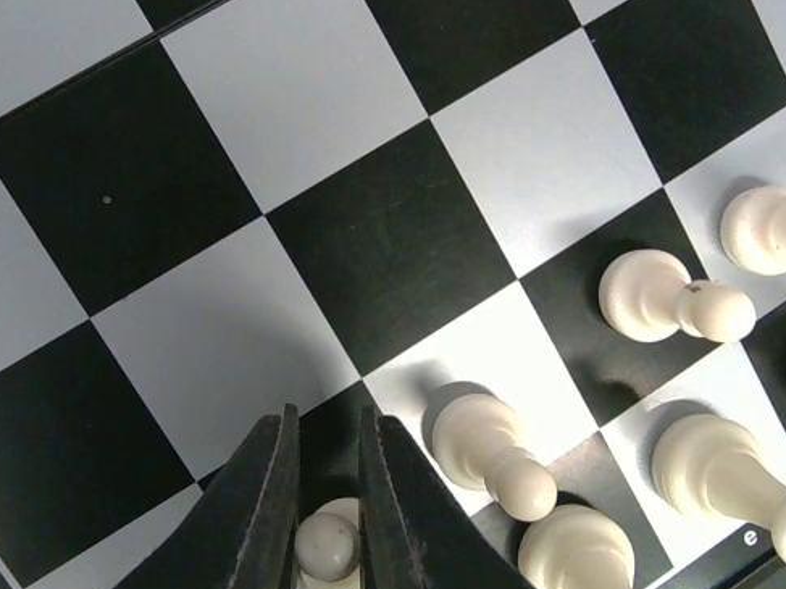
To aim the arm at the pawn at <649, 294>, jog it 2 inches to the right and 1 inch up.
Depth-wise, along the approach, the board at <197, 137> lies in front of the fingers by 1 inch.
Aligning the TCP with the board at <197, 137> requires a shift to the left.
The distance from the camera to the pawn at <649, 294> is 4 inches.
